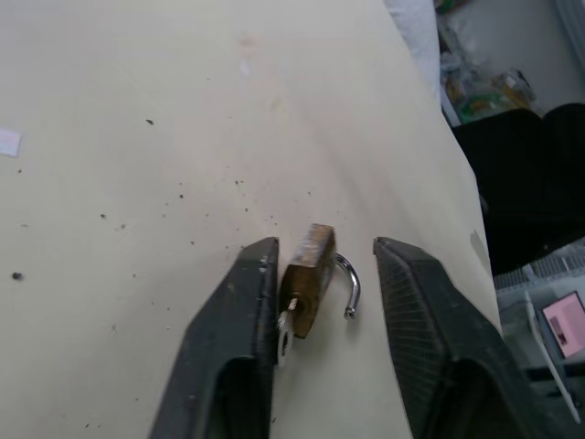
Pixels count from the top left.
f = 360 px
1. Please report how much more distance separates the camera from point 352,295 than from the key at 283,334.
0.04 metres.
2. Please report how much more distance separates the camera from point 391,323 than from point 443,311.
0.02 metres.
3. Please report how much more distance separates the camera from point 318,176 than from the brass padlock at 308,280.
0.05 metres.
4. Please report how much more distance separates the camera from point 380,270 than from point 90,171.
0.02 metres.
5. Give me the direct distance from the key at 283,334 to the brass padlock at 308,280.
0.02 metres.
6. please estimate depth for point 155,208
0.09 metres.
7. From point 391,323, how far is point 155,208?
0.07 metres.
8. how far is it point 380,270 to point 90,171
0.08 metres.
